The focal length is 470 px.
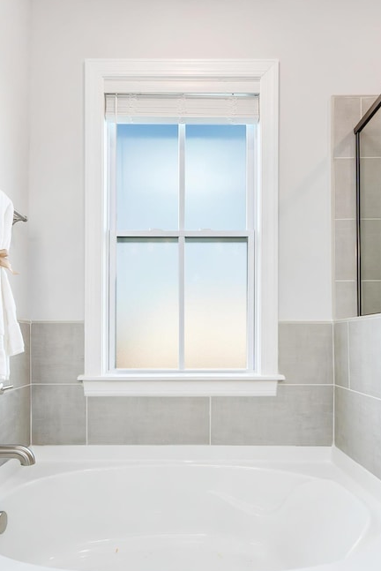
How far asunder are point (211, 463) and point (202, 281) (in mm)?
834

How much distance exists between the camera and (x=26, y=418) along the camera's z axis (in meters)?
2.00

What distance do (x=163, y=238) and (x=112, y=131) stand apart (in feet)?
1.88

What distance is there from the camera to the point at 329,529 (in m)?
1.57

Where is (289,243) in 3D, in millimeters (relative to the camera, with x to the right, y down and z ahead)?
(445, -188, 2120)

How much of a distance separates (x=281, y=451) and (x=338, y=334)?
573mm

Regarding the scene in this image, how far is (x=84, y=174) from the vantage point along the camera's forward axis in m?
2.13

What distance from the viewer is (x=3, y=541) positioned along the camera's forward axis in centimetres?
152

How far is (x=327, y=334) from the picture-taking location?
2.09 m

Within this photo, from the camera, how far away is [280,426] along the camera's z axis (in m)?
2.04

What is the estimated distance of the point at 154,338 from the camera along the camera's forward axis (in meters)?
2.24

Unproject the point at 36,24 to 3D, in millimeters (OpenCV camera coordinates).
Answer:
(-700, -1180, 2174)

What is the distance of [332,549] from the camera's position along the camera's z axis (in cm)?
147

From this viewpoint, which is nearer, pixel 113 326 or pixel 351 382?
pixel 351 382

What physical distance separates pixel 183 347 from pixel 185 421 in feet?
1.19

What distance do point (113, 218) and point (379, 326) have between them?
1.28 m

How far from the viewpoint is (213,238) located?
7.42 ft

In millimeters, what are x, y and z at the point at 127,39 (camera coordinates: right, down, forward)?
(-286, -1105, 2163)

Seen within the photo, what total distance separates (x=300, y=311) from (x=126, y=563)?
1.25 m
